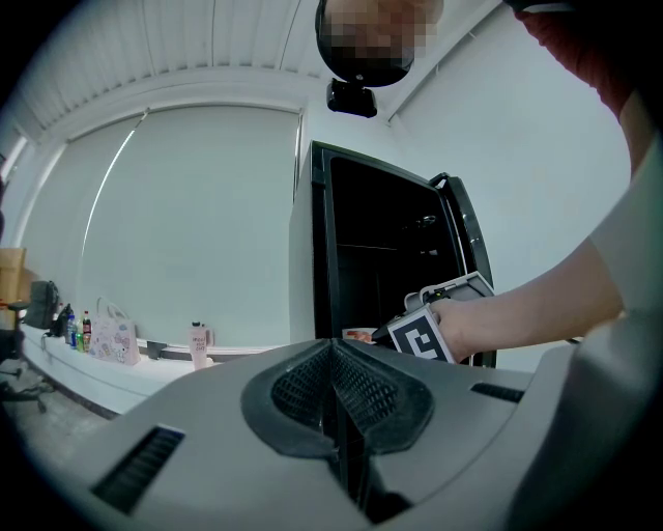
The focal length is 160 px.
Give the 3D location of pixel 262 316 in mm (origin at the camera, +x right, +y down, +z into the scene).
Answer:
(-459, 378, 991)

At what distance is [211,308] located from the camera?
88.9 centimetres

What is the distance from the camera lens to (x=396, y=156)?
1.105 m

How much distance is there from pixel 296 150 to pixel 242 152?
414 millimetres

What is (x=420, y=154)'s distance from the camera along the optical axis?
125.0 cm

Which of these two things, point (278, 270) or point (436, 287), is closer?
point (436, 287)

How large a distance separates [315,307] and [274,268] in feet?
2.814

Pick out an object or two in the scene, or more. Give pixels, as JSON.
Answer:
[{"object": "dark red sleeve", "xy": [591, 47]}]

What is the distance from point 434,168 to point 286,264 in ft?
5.082

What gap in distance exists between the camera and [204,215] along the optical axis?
2.734ft

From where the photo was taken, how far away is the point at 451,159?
1009mm

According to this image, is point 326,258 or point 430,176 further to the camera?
point 430,176

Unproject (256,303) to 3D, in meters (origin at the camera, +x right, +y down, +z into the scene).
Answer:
(-0.484, 0.276, 0.960)

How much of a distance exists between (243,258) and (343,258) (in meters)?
0.708

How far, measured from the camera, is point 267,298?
3.178ft

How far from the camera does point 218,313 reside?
2.965 ft

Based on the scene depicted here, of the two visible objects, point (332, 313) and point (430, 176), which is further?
point (430, 176)

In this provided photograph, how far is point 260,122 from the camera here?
0.989 meters
